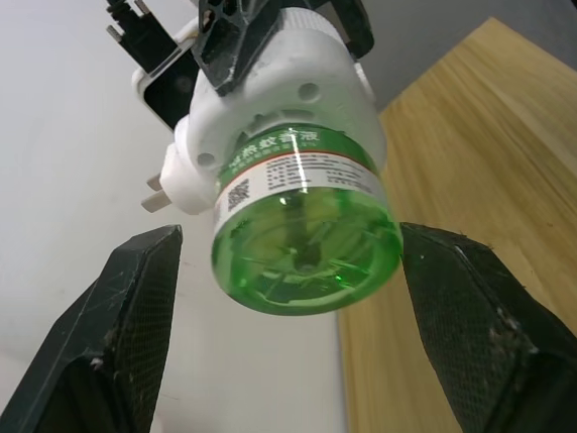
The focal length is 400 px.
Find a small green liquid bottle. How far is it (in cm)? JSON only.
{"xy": [309, 238], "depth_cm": 8.6}
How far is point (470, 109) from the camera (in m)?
0.450
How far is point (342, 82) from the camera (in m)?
0.101
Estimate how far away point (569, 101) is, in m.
0.346
